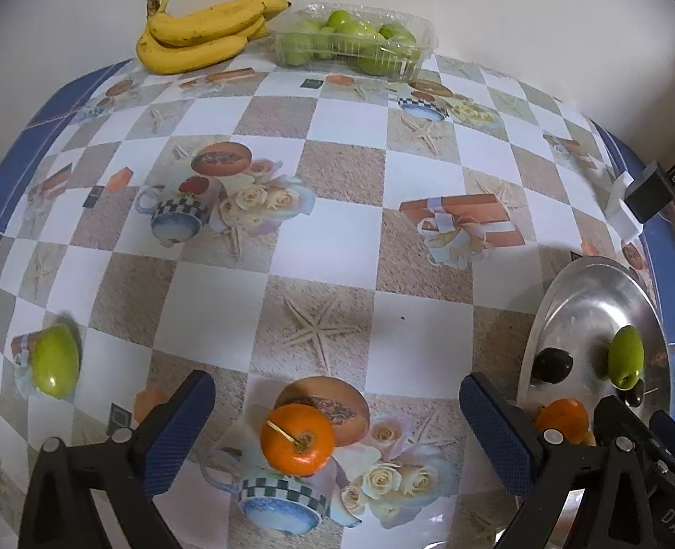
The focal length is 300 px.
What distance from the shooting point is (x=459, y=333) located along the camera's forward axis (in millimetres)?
173

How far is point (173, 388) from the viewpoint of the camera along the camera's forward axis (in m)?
0.150

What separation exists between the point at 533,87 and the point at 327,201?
1.391 ft

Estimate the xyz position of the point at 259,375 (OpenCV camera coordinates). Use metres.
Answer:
(-0.045, 0.057, 0.158)

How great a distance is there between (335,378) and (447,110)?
27.8cm

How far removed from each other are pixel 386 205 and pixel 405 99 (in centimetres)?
14.7

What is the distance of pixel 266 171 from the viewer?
8.42 inches

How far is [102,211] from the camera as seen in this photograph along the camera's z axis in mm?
196

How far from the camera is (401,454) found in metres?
0.144

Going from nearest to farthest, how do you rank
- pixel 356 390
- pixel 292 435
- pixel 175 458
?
pixel 175 458 → pixel 292 435 → pixel 356 390

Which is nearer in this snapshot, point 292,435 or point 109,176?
point 292,435

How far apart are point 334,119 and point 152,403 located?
0.264m

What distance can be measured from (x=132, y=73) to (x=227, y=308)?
0.445 metres

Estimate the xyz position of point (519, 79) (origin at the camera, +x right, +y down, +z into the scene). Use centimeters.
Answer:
(28.4, -30.9, 32.2)

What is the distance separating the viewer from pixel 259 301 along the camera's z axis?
0.574 feet

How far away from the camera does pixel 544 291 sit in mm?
189

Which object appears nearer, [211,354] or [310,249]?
[211,354]

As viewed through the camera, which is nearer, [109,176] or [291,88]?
[109,176]

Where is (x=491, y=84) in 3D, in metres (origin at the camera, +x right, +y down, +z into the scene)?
(0.210, -0.263, 0.303)

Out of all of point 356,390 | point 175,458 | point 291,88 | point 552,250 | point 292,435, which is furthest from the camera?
point 291,88

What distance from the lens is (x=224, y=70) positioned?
0.285 metres

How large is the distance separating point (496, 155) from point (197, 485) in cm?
35.5

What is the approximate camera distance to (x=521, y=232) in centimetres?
20.7
